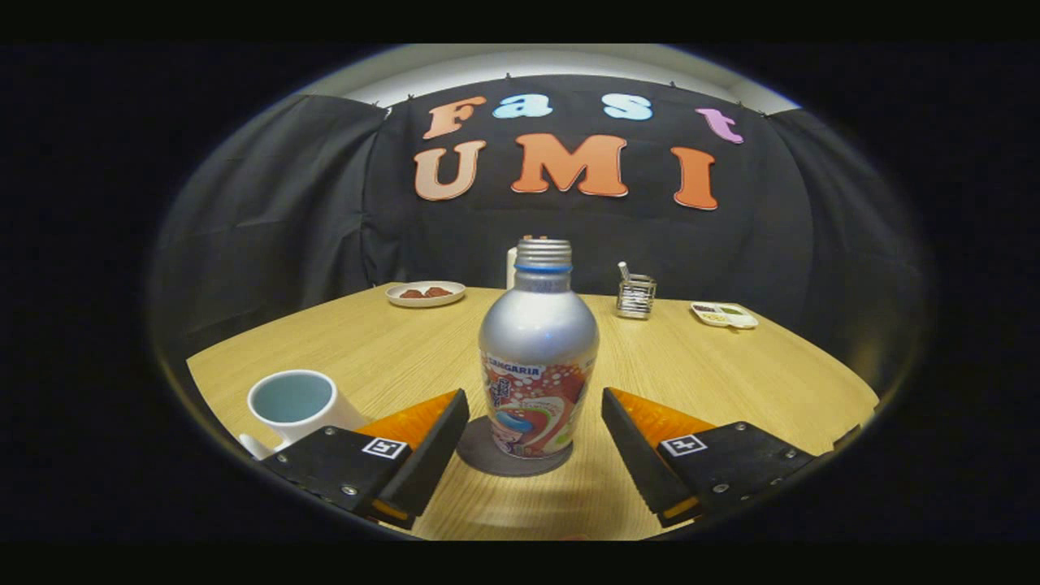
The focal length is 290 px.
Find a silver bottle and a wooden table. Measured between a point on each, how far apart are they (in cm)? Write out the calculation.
Silver bottle: pixel (538, 357), depth: about 11.3 cm
Wooden table: pixel (390, 348), depth: about 33.5 cm
Offset across the image: about 20.2 cm
Depth offset = 33.5 - 11.3 = 22.2 cm
Distance = sqrt(offset across the image^2 + depth offset^2) = sqrt(20.2^2 + 22.2^2) = 30.0 cm
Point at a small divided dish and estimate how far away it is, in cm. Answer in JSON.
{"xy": [723, 314], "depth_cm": 50.3}
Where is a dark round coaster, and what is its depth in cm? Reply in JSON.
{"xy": [487, 459], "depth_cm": 14.7}
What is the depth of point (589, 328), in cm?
12.4
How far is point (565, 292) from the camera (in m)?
0.125
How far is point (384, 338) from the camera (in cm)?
37.2
